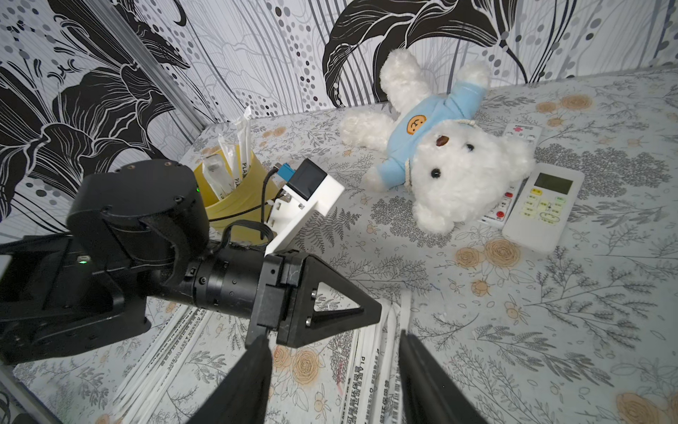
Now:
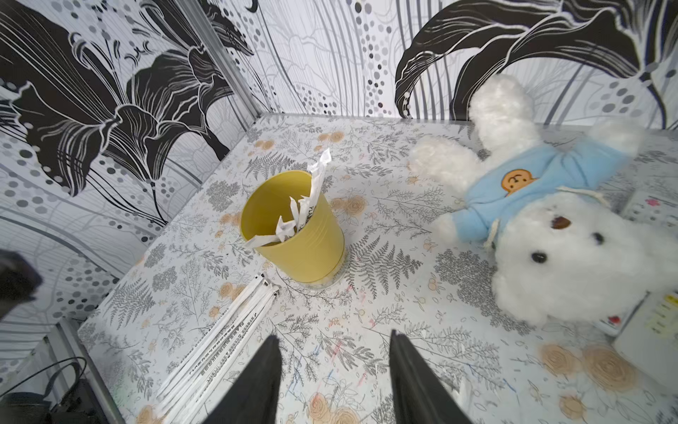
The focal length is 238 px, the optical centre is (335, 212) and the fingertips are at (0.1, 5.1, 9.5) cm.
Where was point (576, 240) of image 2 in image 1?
[454, 151]
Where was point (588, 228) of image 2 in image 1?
[461, 140]
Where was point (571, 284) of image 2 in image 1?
[458, 186]
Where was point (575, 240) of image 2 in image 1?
[453, 151]
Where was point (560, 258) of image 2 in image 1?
[448, 168]
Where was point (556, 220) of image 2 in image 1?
[439, 139]
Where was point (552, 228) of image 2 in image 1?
[437, 145]
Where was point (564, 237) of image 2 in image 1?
[446, 151]
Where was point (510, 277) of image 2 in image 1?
[422, 199]
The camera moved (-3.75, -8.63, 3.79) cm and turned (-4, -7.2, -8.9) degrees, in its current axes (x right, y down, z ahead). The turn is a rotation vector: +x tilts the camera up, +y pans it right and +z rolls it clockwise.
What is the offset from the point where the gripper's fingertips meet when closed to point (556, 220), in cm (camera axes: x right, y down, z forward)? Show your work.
Same point in image 1: (439, 139)
Lens distortion: small, but non-square pixels can throw off triangulation
Estimated depth ≈ 22.9 cm
Right of the camera = (x − centre x) × depth / focal length = (556 − 335) × 22.9 / 238 = 21.3 cm
Down from the camera = (y − centre y) × depth / focal length = (220 − 212) × 22.9 / 238 = 0.8 cm
Offset = (right, down, depth) − fingertips = (21.3, 0.8, 22.9) − (0.1, 5.1, 9.5) = (21.2, -4.3, 13.4) cm
Between the fingers? no
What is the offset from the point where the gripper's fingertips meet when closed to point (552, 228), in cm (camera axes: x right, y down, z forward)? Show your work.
Same point in image 1: (437, 145)
Lens distortion: small, but non-square pixels can throw off triangulation
Estimated depth ≈ 23.0 cm
Right of the camera = (x − centre x) × depth / focal length = (552 − 335) × 23.0 / 238 = 21.0 cm
Down from the camera = (y − centre y) × depth / focal length = (228 − 212) × 23.0 / 238 = 1.5 cm
Offset = (right, down, depth) − fingertips = (21.0, 1.5, 23.0) − (0.1, 5.1, 9.5) = (20.9, -3.6, 13.5) cm
Between the fingers? no
